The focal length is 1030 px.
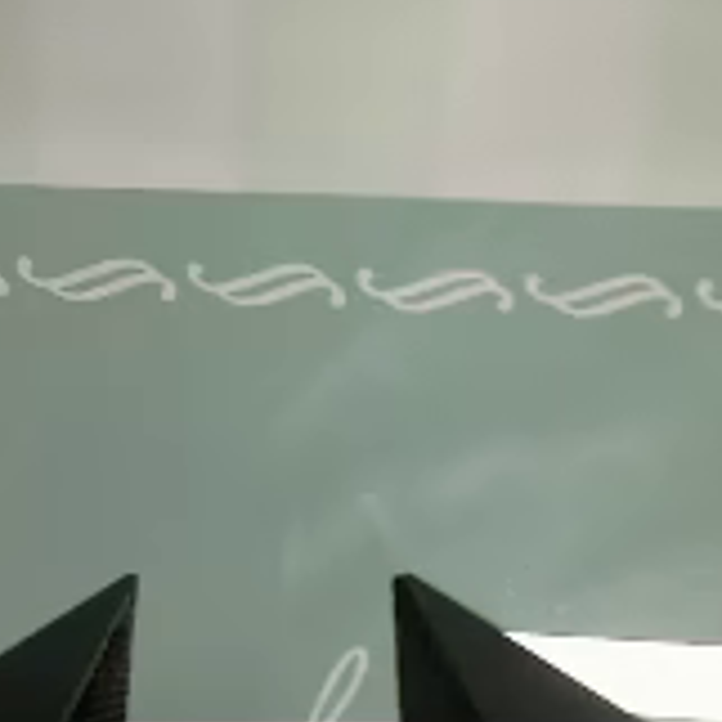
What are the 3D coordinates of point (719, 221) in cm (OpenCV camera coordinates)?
(7.7, -3.0, 23.4)

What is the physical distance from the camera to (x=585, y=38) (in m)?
0.219

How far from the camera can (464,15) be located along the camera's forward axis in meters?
0.215

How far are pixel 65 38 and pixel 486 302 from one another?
10.6 cm

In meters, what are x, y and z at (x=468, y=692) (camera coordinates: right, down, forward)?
(0.016, 0.049, 0.151)

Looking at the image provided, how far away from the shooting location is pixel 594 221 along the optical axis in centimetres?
23.1

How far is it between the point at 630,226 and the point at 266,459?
97 millimetres

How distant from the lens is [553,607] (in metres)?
0.264

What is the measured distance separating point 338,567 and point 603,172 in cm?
11.1

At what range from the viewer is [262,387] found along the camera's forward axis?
0.777 feet

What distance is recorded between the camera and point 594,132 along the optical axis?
22.5 centimetres

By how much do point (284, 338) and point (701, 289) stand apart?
0.093m

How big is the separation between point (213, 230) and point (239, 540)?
77mm

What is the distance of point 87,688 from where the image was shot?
0.489 ft

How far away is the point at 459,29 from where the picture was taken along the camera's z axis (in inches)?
8.48

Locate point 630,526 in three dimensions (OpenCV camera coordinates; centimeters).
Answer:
(6.5, 4.1, 25.8)

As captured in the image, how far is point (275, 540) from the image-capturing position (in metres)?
0.251

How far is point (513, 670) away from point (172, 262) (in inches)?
4.67
